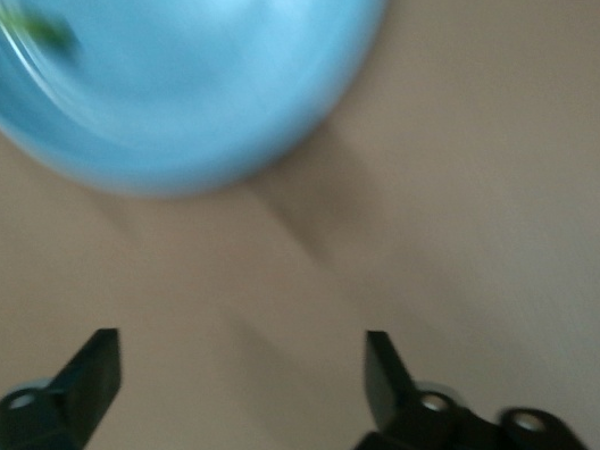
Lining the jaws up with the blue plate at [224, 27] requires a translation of 0.009 m left and 0.130 m up.
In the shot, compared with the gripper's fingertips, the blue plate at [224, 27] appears higher.
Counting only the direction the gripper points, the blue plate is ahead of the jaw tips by 0.036 m.
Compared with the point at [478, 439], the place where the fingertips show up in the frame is higher.
